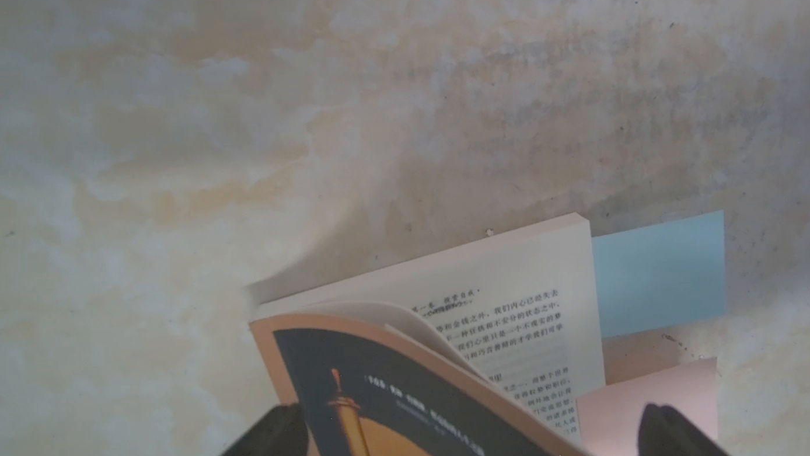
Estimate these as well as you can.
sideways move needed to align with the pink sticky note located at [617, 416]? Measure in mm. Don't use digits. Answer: ninety millimetres right
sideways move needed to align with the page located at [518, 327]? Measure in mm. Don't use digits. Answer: thirty millimetres right
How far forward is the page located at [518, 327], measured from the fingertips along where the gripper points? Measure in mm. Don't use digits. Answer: seventy-seven millimetres
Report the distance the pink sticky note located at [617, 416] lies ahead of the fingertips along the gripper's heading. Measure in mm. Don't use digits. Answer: seventy-eight millimetres
